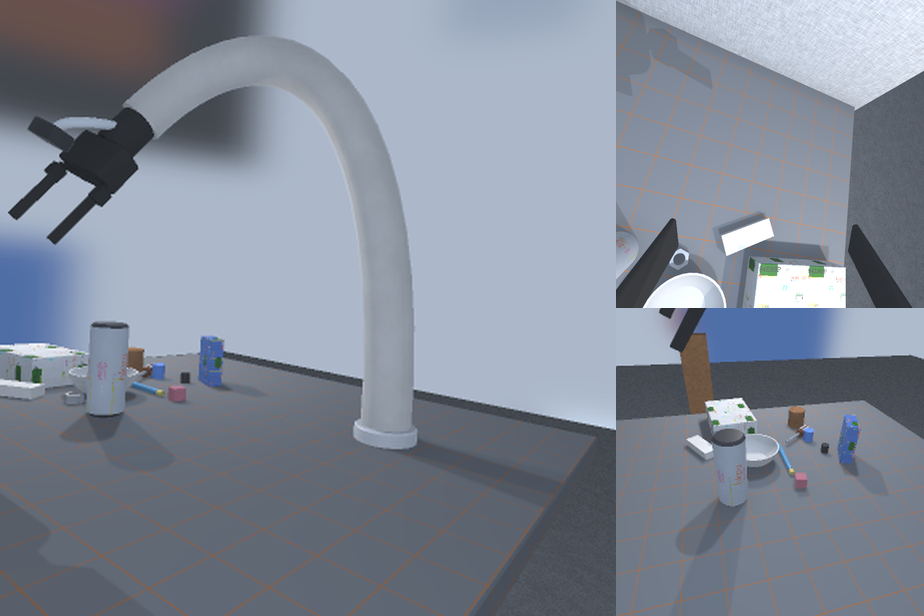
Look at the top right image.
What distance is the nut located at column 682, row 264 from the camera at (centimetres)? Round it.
About 31 cm.

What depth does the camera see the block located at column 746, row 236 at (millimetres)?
About 353 mm.

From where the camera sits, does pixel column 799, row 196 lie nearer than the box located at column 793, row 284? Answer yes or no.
No.

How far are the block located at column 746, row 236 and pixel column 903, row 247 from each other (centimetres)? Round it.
About 169 cm.

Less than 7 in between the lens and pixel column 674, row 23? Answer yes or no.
No.

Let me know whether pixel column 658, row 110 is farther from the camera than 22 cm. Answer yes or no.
Yes.

